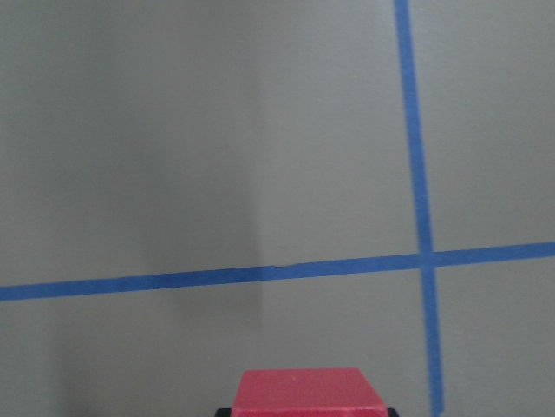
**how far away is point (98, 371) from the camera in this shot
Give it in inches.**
Around 10.6 in

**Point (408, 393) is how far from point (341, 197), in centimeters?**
Around 13.6 cm

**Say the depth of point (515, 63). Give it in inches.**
Around 10.5 in

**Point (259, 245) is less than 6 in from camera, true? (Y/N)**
N

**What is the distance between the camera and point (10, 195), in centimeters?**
Around 27.3 cm

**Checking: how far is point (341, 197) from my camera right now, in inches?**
Around 10.6 in

